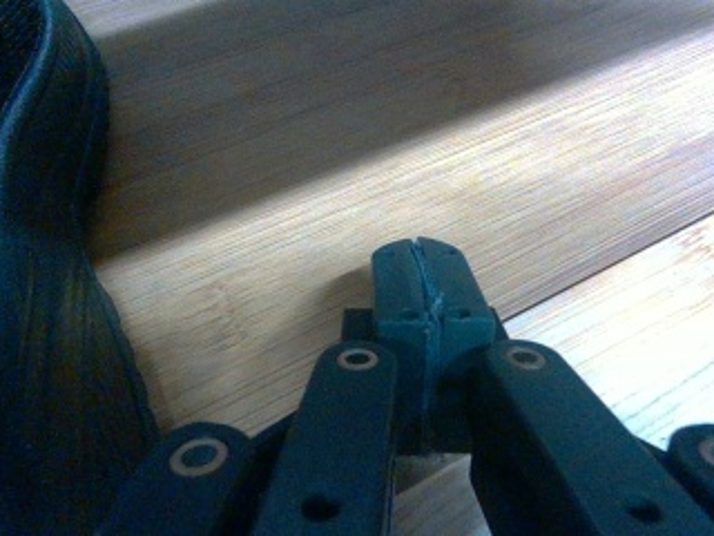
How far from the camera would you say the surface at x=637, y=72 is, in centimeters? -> about 15.4 centimeters
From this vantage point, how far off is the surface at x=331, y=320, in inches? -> about 4.6 inches
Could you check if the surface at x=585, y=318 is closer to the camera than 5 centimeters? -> no
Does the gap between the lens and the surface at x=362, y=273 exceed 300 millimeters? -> no
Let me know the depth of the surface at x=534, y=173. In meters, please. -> about 0.136 meters
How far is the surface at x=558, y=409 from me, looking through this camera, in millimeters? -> about 60 millimeters
